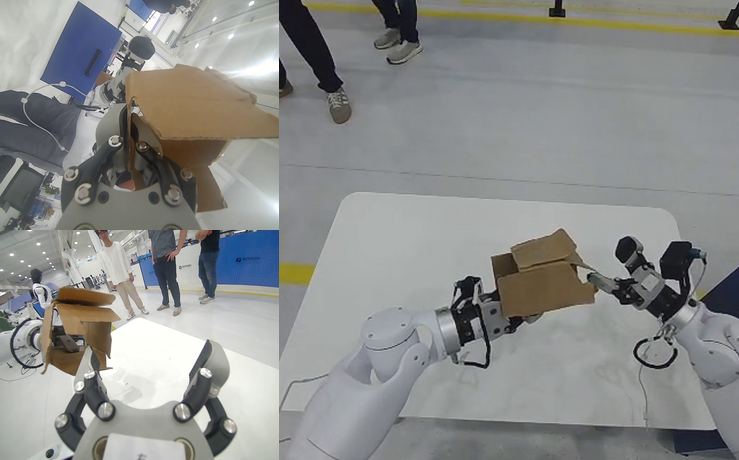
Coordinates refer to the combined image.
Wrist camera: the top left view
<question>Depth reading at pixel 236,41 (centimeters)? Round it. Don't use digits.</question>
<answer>Four hundred thirty-one centimetres.</answer>
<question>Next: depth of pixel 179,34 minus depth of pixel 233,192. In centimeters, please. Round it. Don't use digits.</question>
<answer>Two hundred nineteen centimetres.</answer>
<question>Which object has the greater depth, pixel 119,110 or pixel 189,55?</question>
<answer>Pixel 189,55.</answer>
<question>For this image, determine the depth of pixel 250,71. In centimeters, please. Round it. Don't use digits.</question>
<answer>Four hundred one centimetres.</answer>
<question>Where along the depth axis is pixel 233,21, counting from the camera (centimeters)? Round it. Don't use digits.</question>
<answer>Four hundred six centimetres.</answer>
